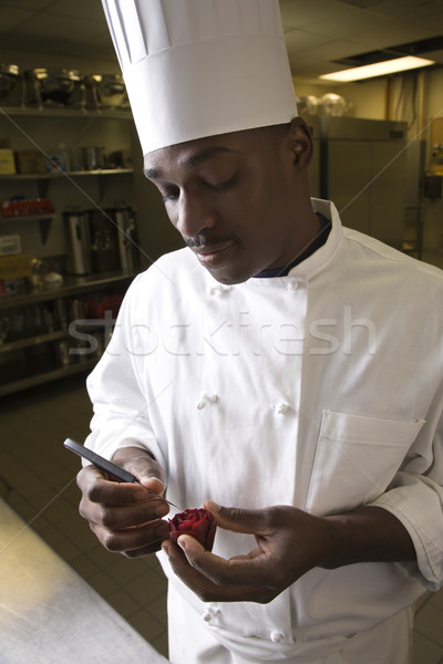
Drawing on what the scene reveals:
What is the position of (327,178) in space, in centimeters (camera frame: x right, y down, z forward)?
(98, -143, 477)

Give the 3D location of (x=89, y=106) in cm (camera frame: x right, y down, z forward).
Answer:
(-111, -190, 431)

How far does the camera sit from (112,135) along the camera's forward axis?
4641 millimetres

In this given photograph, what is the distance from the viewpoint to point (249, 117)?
75 cm

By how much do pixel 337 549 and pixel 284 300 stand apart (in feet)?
1.30

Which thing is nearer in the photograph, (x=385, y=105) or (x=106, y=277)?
(x=106, y=277)

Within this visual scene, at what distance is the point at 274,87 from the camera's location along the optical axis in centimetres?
81

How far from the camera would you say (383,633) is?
90 centimetres

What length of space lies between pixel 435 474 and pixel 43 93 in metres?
3.96

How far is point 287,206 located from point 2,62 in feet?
14.1

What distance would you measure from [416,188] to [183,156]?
6095mm

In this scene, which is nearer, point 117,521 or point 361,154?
point 117,521

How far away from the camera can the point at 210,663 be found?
37.9 inches

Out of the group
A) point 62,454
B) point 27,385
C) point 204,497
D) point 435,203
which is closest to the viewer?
point 204,497

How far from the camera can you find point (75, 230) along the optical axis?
420cm

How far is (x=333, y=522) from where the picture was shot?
2.42 feet

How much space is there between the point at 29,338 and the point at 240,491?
3.45 metres

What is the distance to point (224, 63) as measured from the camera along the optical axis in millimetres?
786

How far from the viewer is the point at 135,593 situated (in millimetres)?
2076

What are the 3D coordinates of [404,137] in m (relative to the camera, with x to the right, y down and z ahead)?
(2.01, -2.13, 5.61)

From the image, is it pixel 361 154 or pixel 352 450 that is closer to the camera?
pixel 352 450

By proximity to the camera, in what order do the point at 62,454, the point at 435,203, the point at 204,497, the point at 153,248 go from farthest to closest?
the point at 435,203, the point at 153,248, the point at 62,454, the point at 204,497

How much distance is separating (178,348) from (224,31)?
53 centimetres
